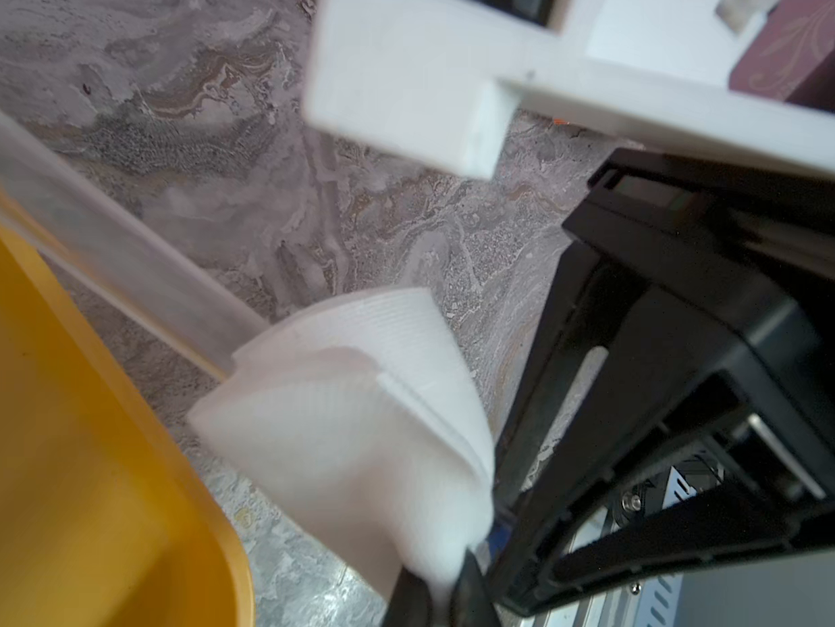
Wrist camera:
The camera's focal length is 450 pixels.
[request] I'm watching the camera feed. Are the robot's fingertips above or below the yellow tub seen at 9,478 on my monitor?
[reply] below
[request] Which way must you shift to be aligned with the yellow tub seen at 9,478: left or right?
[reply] left
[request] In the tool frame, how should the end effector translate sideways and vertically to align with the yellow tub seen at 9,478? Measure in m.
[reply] left 0.157; down 0.036
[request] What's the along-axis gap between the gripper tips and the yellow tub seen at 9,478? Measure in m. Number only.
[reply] 0.060
